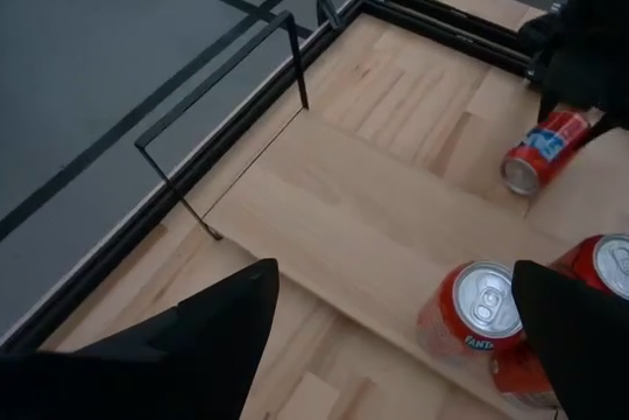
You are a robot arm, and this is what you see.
**With respect to the TCP, which is closer, the red cola can at <470, 324> or the canned beverage at <534, 161>?**
The red cola can.

